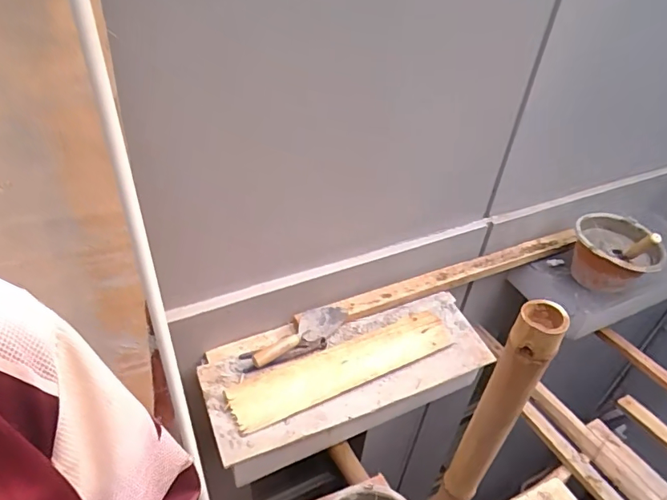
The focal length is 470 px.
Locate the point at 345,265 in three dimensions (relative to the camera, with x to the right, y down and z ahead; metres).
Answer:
(0.033, 0.041, 1.256)

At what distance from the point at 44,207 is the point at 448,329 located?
97.2 cm

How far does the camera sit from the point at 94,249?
717 millimetres

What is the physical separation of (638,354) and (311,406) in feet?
4.14

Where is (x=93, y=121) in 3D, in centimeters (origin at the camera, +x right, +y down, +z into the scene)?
(-31.4, -16.8, 62.0)

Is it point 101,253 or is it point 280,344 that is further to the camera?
point 280,344

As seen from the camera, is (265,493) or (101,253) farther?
(265,493)

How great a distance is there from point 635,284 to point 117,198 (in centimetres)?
145.4

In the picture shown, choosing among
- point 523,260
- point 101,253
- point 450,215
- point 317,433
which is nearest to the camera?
point 101,253

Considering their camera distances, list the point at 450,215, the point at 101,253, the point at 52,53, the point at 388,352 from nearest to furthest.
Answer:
the point at 52,53, the point at 101,253, the point at 388,352, the point at 450,215

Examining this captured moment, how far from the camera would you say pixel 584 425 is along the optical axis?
1480 millimetres

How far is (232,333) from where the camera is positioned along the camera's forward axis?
1215mm

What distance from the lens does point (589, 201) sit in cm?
158.1

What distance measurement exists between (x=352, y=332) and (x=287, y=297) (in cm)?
19.6

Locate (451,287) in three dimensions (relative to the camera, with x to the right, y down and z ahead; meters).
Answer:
(0.351, 0.111, 1.410)

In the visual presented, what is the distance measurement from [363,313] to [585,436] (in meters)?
0.82

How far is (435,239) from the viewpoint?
1368 millimetres

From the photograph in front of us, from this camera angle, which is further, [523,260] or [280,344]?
[523,260]

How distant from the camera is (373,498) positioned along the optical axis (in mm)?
1224

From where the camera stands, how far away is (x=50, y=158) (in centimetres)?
63.8

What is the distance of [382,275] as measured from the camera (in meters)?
1.33

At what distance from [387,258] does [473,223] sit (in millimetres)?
309

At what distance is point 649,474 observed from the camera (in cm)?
138.2
